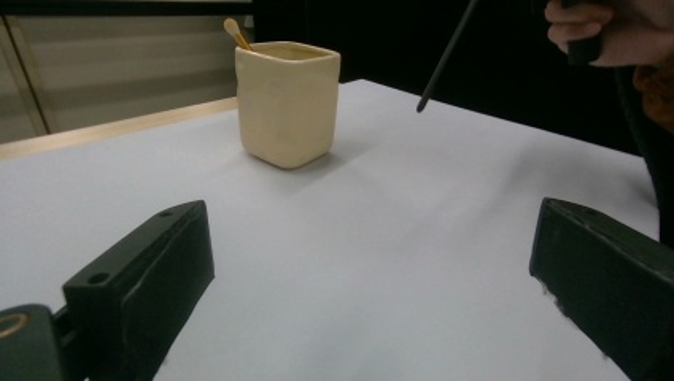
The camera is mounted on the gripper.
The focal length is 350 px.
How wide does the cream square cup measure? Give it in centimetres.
9.6 cm.
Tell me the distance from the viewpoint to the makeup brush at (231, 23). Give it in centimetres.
31.0 cm.
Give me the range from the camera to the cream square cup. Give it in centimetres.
29.6 cm.
